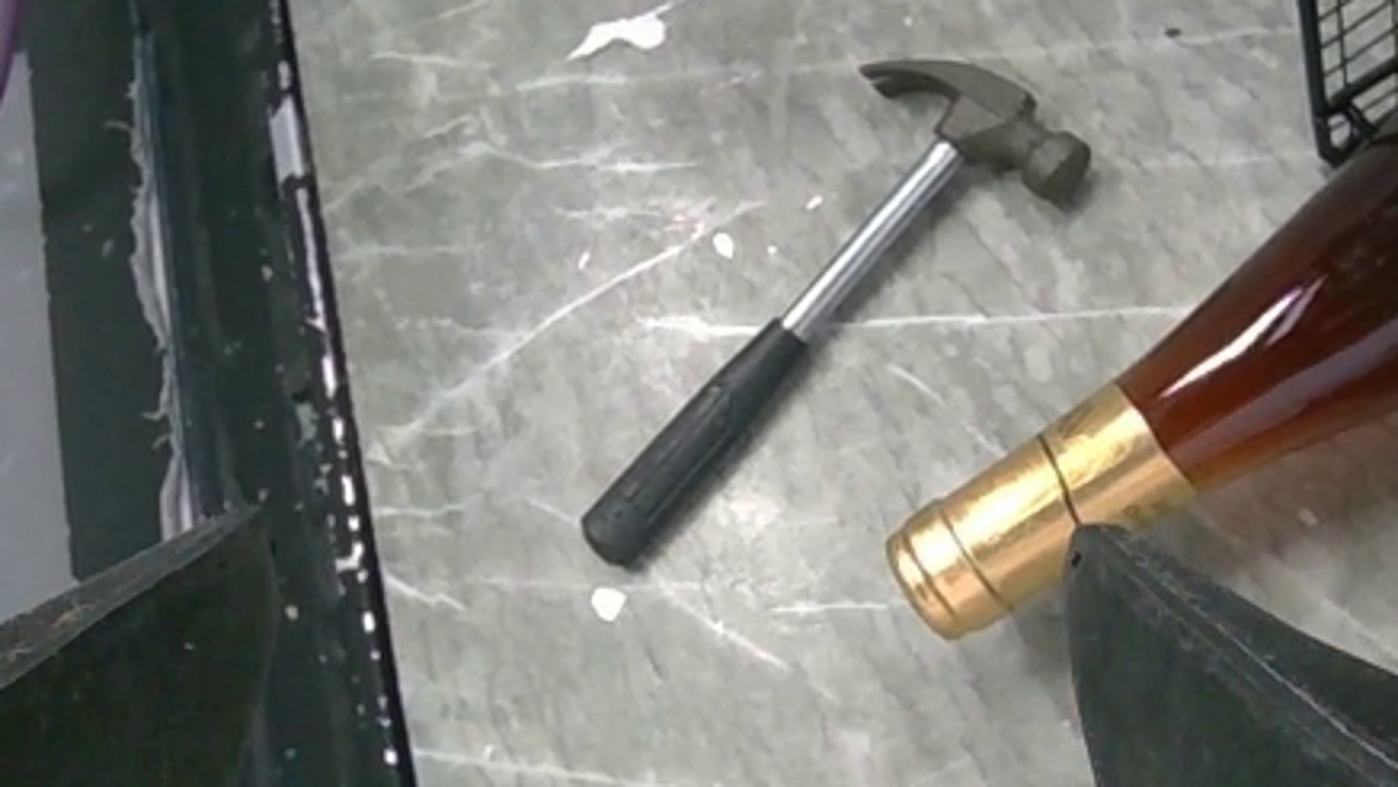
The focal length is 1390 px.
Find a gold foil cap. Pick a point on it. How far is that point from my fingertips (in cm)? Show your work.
Where the fingertips would meet: at (659, 558), depth: about 14.9 cm
Gold foil cap: at (974, 551), depth: about 29.6 cm
Ahead = object depth - fingertip depth = 29.6 - 14.9 = 14.7 cm
Right of the fingertips: about 6.1 cm
Down from the fingertips: about 1.7 cm
Total distance = sqrt(ahead^2 + right^2 + down^2) = sqrt(14.7^2 + 6.1^2 + 1.7^2) = 16.0 cm
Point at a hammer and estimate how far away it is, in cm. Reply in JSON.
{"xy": [993, 135], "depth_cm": 35.9}
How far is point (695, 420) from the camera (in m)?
0.377
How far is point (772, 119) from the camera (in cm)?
40.5
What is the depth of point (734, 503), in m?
0.379
